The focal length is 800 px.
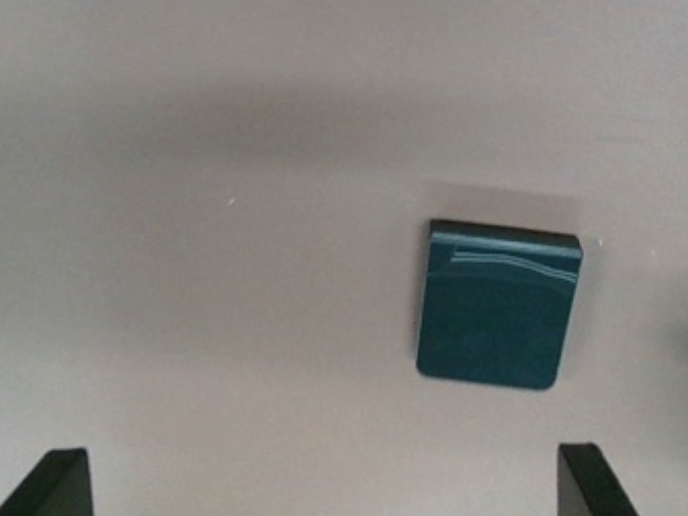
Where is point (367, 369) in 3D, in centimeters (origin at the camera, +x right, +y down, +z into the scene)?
(1.3, 5.8, 43.1)

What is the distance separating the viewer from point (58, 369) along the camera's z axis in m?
0.46

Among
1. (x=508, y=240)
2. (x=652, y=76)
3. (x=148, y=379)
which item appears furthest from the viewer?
(x=148, y=379)

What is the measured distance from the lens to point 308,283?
409 millimetres

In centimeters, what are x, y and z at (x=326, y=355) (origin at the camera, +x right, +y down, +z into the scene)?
(-0.9, 5.1, 43.0)

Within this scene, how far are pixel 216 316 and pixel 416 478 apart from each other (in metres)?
0.15

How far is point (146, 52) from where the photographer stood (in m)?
0.36

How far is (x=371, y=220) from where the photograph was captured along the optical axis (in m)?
0.39

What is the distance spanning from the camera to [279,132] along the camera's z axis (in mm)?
368

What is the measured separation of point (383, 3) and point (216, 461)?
28.8 cm

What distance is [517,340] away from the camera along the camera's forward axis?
1.292 ft

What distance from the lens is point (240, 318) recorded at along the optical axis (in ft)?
1.40

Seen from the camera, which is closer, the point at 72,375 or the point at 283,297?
the point at 283,297

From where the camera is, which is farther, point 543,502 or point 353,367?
point 543,502

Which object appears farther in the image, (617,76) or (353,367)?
(353,367)

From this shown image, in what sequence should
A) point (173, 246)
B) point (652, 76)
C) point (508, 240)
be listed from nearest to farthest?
point (652, 76) → point (508, 240) → point (173, 246)

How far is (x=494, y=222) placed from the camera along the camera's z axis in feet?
1.23

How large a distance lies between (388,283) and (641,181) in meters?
0.13

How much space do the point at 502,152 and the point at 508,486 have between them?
204 mm

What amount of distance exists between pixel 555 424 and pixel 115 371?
0.24 m

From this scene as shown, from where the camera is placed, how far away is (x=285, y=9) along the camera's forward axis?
0.34 m

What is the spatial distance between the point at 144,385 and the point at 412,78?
236mm

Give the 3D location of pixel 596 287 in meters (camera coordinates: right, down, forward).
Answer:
(0.123, 0.014, 0.386)
